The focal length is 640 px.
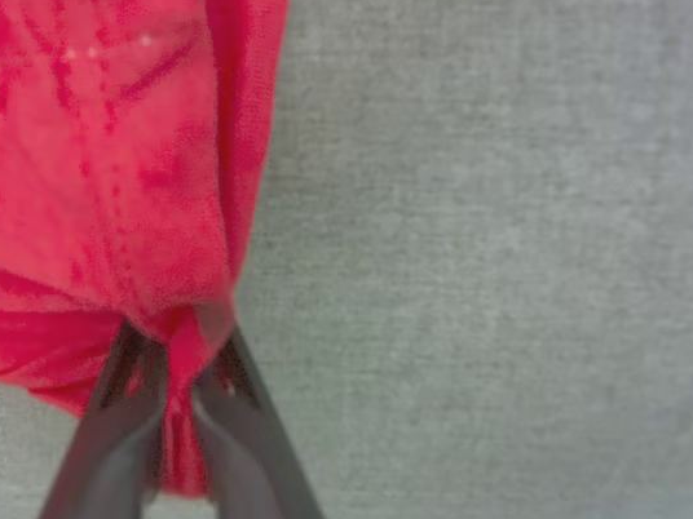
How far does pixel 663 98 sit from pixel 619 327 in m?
0.044

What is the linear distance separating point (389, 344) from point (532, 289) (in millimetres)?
29

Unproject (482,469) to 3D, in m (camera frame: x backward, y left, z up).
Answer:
(-0.140, -0.027, -0.043)

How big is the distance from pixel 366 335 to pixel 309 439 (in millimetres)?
24

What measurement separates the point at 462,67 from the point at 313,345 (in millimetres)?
57

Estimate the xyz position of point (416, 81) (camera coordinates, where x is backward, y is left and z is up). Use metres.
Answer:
(-0.122, -0.012, 0.032)

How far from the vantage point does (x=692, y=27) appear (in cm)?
13.5

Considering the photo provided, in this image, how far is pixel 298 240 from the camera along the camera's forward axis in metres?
0.121

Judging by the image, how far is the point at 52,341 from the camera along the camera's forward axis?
109 millimetres

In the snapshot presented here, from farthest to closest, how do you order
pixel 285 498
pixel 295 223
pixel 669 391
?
1. pixel 669 391
2. pixel 295 223
3. pixel 285 498

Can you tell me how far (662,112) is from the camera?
13.6cm

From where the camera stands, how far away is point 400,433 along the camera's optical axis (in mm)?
134

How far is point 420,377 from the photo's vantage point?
13.3cm

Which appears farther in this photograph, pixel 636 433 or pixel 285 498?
pixel 636 433

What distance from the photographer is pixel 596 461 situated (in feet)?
0.481

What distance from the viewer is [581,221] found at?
13.5cm

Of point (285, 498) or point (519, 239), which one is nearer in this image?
point (285, 498)

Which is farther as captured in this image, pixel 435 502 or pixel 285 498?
pixel 435 502

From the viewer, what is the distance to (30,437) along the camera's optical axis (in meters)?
0.118

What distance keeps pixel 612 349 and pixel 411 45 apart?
0.072m

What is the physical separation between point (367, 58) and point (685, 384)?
92 millimetres

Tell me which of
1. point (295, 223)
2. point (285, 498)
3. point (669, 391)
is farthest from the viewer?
point (669, 391)

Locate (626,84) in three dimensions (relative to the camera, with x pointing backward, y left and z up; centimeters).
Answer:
(-13.3, -4.9, 3.2)
